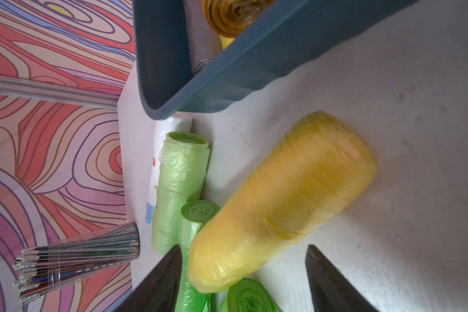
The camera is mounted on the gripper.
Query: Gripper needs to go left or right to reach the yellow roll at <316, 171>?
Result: Right.
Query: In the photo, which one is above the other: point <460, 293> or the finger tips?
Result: The finger tips.
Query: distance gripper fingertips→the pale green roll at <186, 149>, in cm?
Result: 12.3 centimetres.
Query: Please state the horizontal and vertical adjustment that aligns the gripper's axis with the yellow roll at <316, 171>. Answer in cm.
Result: Right: 3.5 centimetres, up: 4.2 centimetres.
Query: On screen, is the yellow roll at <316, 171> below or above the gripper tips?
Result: Above.
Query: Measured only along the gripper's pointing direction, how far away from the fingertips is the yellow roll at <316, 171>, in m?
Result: 0.011 metres.
